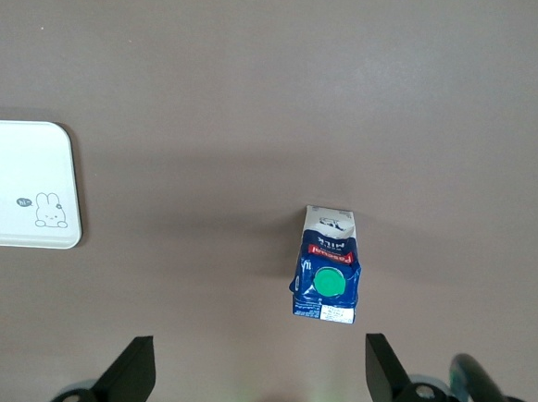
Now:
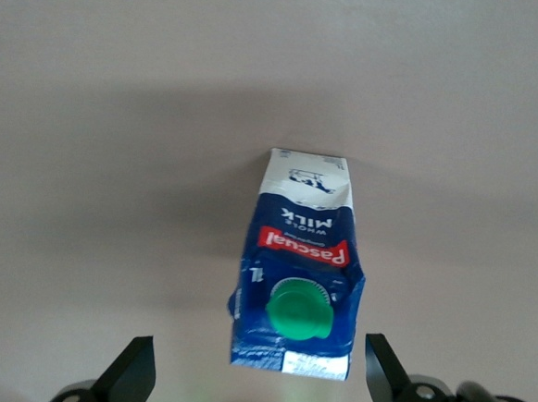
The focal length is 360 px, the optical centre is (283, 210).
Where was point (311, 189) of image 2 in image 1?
[332, 229]
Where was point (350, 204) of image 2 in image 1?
[354, 236]
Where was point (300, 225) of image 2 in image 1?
[327, 246]
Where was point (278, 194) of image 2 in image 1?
[314, 230]
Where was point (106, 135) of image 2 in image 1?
[205, 196]
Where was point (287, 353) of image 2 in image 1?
[322, 307]
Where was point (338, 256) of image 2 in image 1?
[347, 259]
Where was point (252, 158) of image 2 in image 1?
[294, 211]
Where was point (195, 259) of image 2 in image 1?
[253, 278]
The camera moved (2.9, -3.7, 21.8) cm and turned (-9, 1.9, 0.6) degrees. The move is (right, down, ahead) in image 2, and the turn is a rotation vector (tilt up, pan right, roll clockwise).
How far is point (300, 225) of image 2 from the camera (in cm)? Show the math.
In image 1: (327, 246)
Lens distortion: small
Corrected for the turn = (327, 246) rotated by (9, -1.9, -0.6) degrees = (315, 189)
Disparity in y = 189 - 225 = -36 px
Pixels from centre = 189 - 210 = -21 px
Depth = (focal length * move down - pixels from centre * move ahead) / disparity = (360 * (-3.7) - (-21) * 21.8) / (-36) = (-1332 - (-457.8)) / (-36) = -874.2 / (-36) = 24.3 cm
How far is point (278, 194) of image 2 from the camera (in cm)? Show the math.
In image 1: (314, 230)
Lens distortion: small
Corrected for the turn = (314, 230) rotated by (9, -1.9, -0.6) degrees = (302, 173)
Disparity in x = 302 - 278 = 24 px
Pixels from centre = 302 - 283 = 19 px
Depth = (focal length * move right - pixels from centre * move ahead) / disparity = (360 * 2.9 - 19 * 21.8) / 24 = (1044 - 414.2) / 24 = 629.8 / 24 = 26.2 cm
